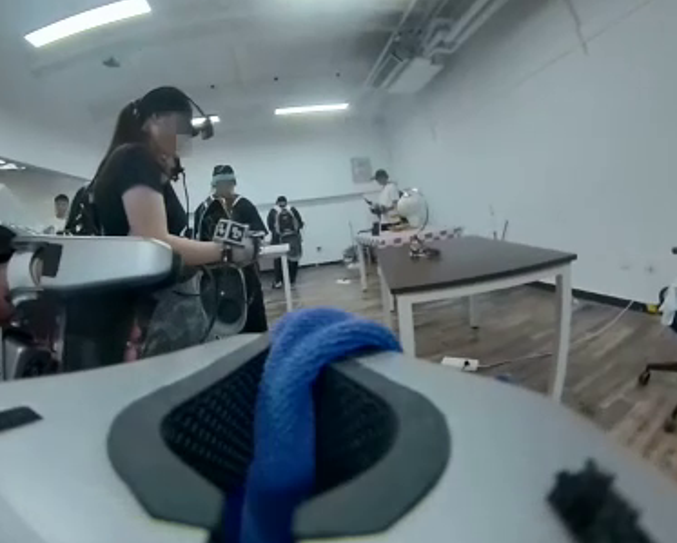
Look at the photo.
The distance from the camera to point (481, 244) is 1.67 m.
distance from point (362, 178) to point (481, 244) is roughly 4.28 m
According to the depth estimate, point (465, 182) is 3.59 m from the camera.
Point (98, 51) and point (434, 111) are 4.88 m apart.
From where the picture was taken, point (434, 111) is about 3.73 m away.
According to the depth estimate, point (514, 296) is 2.74 m from the camera.
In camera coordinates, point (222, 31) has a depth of 2.20 m.
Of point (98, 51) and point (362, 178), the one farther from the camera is point (362, 178).
